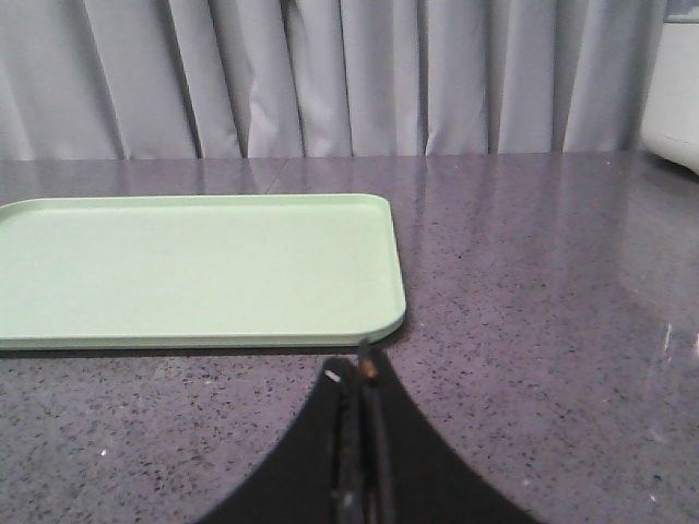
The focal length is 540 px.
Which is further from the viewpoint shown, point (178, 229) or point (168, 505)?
point (178, 229)

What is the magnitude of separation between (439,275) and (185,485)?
0.228 metres

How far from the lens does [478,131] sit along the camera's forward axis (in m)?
0.729

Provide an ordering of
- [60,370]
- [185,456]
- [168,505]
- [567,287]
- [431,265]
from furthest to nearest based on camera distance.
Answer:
[431,265], [567,287], [60,370], [185,456], [168,505]

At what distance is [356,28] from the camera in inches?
26.53

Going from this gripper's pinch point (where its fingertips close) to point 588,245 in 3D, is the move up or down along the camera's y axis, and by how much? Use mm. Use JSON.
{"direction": "up", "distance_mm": 35}

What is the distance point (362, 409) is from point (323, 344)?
20.9 cm

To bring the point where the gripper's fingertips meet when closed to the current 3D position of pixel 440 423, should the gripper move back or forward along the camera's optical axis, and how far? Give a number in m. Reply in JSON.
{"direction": "forward", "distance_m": 0.128}

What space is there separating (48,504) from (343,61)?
0.612 metres

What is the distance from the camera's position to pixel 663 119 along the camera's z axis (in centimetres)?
60.2

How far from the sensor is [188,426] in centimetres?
24.8

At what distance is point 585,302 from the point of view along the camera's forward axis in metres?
0.345

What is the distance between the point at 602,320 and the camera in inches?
12.76

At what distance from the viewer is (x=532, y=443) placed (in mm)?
232

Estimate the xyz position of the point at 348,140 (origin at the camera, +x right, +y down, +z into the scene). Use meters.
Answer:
(0.004, -0.152, 0.751)

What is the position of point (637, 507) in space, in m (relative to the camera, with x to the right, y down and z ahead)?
(0.108, 0.095, 0.200)

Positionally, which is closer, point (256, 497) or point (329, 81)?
point (256, 497)

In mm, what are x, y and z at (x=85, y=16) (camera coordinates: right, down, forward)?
(-338, -302, 705)

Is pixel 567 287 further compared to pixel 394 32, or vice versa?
pixel 394 32

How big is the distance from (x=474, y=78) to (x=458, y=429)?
22.10 inches

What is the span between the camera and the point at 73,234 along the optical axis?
0.479 metres

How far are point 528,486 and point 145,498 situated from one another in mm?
149

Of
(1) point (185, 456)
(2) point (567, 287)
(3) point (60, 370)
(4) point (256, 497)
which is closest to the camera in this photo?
(4) point (256, 497)

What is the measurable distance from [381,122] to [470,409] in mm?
540

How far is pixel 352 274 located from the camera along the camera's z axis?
388 millimetres

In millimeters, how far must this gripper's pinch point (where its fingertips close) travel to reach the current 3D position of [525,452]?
143

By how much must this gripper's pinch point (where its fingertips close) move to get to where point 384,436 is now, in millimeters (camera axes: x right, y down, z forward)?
(3, -4, -36)
